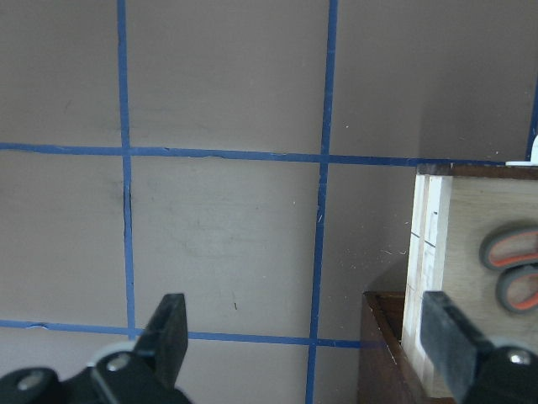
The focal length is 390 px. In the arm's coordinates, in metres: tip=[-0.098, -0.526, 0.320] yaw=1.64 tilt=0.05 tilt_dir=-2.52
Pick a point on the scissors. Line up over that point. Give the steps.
Scissors: at (508, 252)
Where the gripper would land: (297, 188)
Gap right in the image ~ 0.191 m
Gap up in the image ~ -0.044 m
Image right, in the arm's axes = (cos(yaw), sin(yaw)) = (cos(1.64), sin(1.64)) = (-0.069, 0.998)
Image up, in the arm's axes = (-sin(yaw), cos(yaw)) = (-0.998, -0.069)
Move = gap right * image right + gap up * image up = 0.191 * (-0.069, 0.998) + (-0.044) * (-0.998, -0.069) = (0.031, 0.194) m
New position = tip + move = (-0.098, -0.526) + (0.031, 0.194) = (-0.067, -0.332) m
Distance to move = sqrt(0.031**2 + 0.194**2) = 0.196 m
Lined up already (within 0.02 m)? 0.196 >= 0.02, so no
